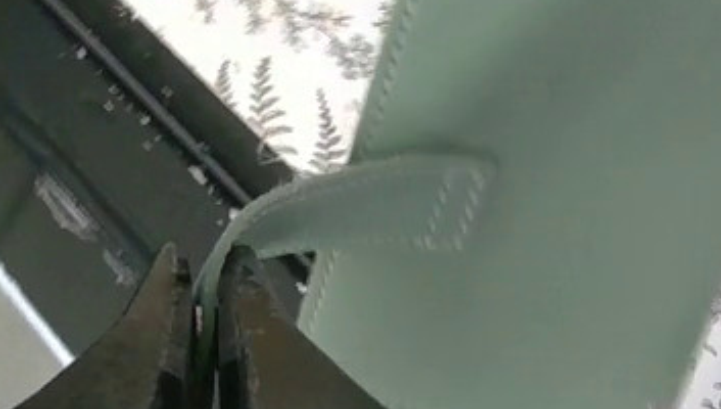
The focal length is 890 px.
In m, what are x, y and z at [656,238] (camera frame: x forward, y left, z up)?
(0.182, -0.056, -0.006)

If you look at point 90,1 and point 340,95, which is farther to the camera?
point 90,1

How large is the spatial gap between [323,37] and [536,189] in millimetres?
213

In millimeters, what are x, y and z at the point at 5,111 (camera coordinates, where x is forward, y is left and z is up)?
(434, 184, 48)

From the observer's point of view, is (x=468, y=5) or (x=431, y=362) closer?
(x=468, y=5)

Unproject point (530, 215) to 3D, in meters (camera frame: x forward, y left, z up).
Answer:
(0.176, -0.031, -0.002)

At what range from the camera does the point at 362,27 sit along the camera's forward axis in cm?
36.5

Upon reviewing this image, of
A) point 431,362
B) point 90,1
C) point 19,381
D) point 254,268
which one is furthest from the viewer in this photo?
point 19,381

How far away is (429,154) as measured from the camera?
16.7cm

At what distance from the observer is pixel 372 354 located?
7.03 inches

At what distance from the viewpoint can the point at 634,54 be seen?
6.68 inches

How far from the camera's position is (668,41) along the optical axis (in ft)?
0.559

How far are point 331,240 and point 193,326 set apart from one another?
6.3 centimetres

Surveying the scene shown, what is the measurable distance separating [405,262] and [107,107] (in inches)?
10.94

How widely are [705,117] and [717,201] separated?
17mm

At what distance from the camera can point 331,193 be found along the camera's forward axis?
0.159 meters

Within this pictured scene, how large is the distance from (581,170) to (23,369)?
362 millimetres

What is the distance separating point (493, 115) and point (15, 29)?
336 mm

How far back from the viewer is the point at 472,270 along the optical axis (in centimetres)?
17.8

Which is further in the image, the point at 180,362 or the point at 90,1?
the point at 90,1

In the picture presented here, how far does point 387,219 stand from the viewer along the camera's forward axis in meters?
0.169

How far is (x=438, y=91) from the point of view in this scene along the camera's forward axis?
0.164 m

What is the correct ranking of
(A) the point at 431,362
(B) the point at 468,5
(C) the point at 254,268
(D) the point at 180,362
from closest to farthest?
1. (D) the point at 180,362
2. (C) the point at 254,268
3. (B) the point at 468,5
4. (A) the point at 431,362
